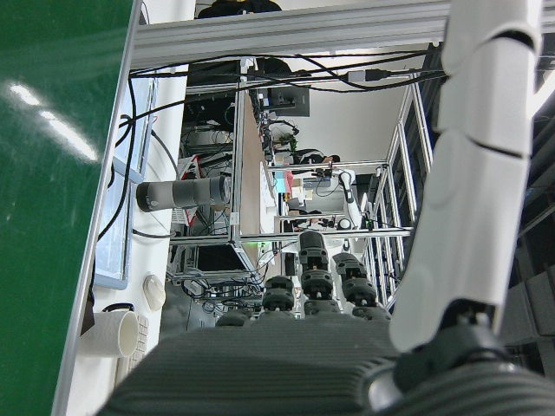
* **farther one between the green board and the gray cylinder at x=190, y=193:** The gray cylinder.
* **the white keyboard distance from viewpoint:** 87.0 cm.
